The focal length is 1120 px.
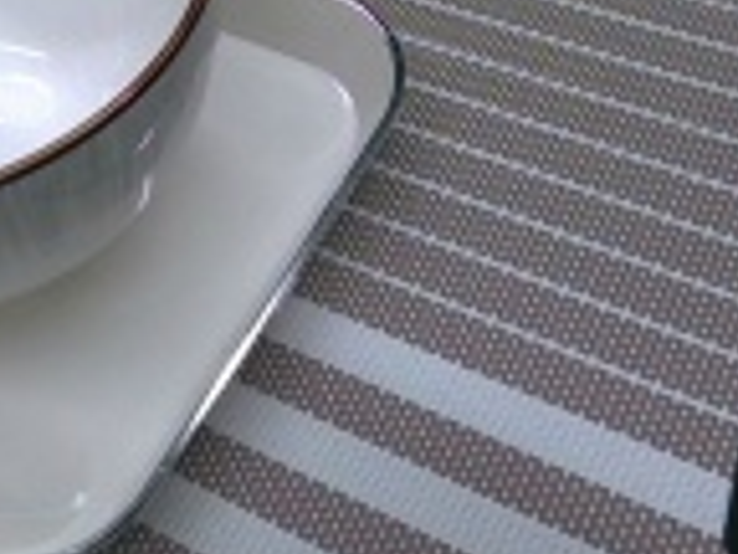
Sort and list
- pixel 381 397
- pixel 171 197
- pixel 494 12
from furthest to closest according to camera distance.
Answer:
pixel 494 12, pixel 171 197, pixel 381 397

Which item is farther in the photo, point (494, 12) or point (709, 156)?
point (494, 12)

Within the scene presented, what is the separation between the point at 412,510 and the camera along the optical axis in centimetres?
20.8

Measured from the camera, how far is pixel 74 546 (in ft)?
0.603

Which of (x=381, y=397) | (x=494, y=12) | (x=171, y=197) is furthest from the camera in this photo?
(x=494, y=12)

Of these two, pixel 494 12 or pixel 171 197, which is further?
pixel 494 12

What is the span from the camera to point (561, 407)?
222 millimetres

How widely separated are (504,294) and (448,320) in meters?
0.013

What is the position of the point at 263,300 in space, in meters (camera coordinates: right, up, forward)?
(-0.021, -0.005, 0.221)

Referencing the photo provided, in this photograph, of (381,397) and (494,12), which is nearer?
(381,397)

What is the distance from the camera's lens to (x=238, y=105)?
255mm

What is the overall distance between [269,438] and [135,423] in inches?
1.00

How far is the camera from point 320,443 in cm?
21.3

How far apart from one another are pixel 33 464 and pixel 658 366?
0.391 feet

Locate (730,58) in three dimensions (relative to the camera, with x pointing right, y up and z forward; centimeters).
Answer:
(7.7, 4.8, 27.2)

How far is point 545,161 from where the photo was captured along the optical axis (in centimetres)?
25.4

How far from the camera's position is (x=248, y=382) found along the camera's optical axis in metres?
0.219

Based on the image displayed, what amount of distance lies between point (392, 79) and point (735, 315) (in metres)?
0.081

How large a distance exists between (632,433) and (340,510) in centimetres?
5.5

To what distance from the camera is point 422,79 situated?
266 millimetres

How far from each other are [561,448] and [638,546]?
2.1 centimetres

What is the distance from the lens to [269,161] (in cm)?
24.7

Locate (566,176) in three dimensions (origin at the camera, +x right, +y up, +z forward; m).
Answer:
(0.040, 0.021, 0.252)
